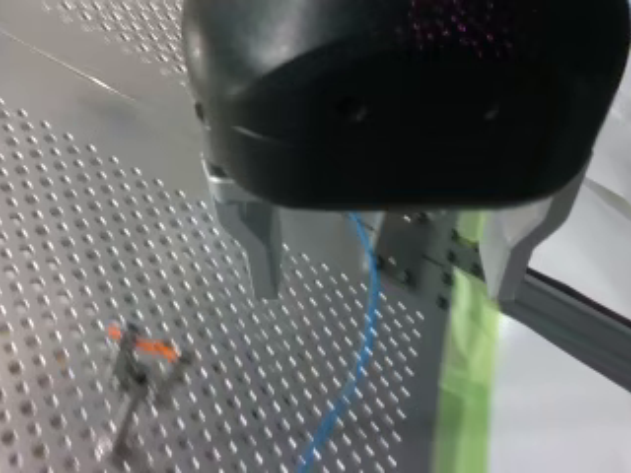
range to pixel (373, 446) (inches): 18.2
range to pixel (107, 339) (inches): 17.1
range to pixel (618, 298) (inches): 26.8
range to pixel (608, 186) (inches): 31.7
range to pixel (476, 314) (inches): 22.5
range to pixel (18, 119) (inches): 20.0
